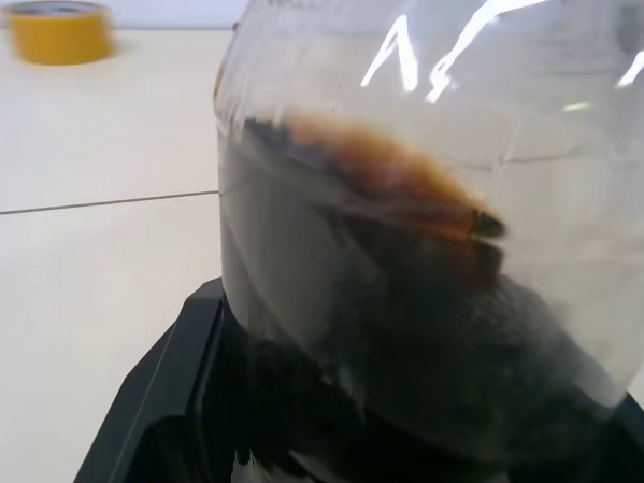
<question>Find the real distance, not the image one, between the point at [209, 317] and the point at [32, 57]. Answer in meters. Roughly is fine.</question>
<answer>0.43 m</answer>
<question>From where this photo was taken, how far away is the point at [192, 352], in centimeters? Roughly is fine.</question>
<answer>6 cm</answer>
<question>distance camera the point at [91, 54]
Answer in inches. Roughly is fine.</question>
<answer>15 in</answer>
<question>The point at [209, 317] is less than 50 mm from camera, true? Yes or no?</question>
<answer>No</answer>
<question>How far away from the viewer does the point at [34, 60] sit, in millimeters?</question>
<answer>376 mm</answer>
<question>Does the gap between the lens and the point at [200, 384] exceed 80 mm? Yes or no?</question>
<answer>No</answer>
